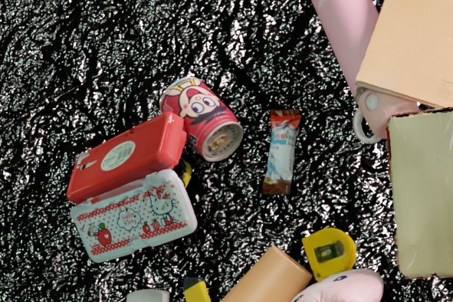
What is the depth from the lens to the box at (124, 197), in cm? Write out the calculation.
Edge pixels: (66, 196), (179, 161)
Physical span parallel to the image plane ≈ 14.7 cm
Apparent span = √((179 - 66)² + (196 - 161)²) = 118 px
Focal length ≈ 700 px
Distance from the camera = focal length · physical span / apparent span = 700 · 14.7 / 118 = 87.2 cm
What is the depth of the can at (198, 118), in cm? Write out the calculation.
Edge pixels: (172, 83), (233, 152)
Physical span parallel to the image plane ≈ 11.4 cm
Apparent span = √((233 - 172)² + (152 - 83)²) = 92 px
Distance from the camera = focal length · physical span / apparent span = 700 · 11.4 / 92 = 86.7 cm
